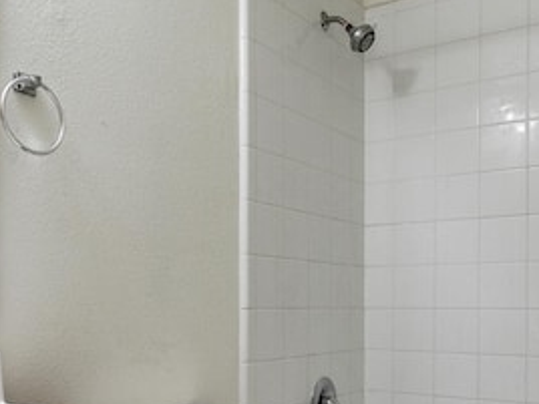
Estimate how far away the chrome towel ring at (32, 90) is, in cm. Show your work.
Endpoints: (32, 73), (32, 156)
Physical size: about 15.5 cm
Size in the image = 156 - 73 = 83 px
Focal length: about 680 px
Depth = focal length * physical size / size in the image = 680 * 15.5 / 83 = 127.0 cm
